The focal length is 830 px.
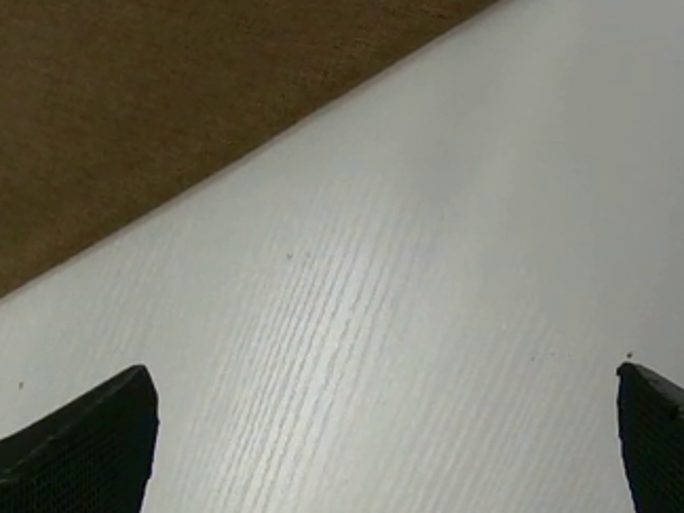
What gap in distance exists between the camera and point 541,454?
30.7 cm

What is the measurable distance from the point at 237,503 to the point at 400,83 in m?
0.187

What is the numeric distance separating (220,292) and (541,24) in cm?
17.2

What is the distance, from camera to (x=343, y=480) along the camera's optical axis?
0.334m

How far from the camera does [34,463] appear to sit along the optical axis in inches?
4.00

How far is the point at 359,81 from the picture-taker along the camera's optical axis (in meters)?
0.339

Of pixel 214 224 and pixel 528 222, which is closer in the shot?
pixel 528 222

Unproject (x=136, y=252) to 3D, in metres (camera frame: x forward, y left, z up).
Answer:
(0.374, 0.091, 0.002)

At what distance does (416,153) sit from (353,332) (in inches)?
3.02

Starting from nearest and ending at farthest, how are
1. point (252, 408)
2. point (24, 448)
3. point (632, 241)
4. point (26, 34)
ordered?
point (24, 448) → point (632, 241) → point (252, 408) → point (26, 34)

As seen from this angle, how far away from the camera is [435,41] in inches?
13.02

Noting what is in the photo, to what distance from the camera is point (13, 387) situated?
15.47 inches

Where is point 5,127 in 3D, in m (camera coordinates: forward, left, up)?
(0.402, 0.160, 0.061)

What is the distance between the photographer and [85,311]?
0.382 meters

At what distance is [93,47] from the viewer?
0.388 meters

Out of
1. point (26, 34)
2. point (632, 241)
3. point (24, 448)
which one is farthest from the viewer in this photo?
point (26, 34)

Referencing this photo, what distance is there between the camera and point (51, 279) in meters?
0.389

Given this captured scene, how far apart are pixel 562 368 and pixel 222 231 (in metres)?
0.154

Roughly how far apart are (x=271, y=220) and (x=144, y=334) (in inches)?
3.07

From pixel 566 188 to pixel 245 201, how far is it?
134 millimetres

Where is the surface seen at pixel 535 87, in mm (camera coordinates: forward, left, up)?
(316, -75, 65)

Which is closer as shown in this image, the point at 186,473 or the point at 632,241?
the point at 632,241
